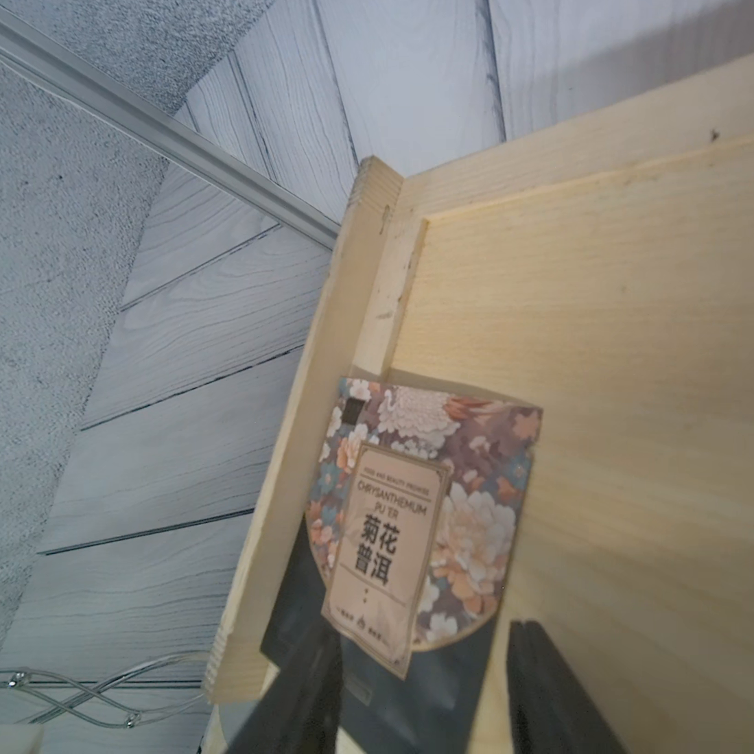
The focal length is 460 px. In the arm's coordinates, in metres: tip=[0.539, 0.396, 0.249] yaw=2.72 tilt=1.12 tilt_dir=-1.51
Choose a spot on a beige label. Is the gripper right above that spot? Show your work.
Beige label: at (396, 495)
Going straight down, the gripper lands at: (461, 631)
Error right in the picture ≈ -0.020 m
Error up in the picture ≈ 0.030 m
Picture right, in the arm's axes = (cos(yaw), sin(yaw)) = (cos(2.72), sin(2.72)) = (-0.912, 0.409)
Picture up, in the arm's axes = (-sin(yaw), cos(yaw)) = (-0.409, -0.912)
Move = error right × picture right + error up × picture up = -0.020 × (-0.912, 0.409) + 0.030 × (-0.409, -0.912) = (0.006, -0.036) m
Goal = tip + move = (0.539, 0.396) + (0.006, -0.036) = (0.545, 0.360) m
Length of the move = √(0.006² + (-0.036)²) = 0.036 m
Lined up (within 0.02 m)? 0.036 ≥ 0.02, so no
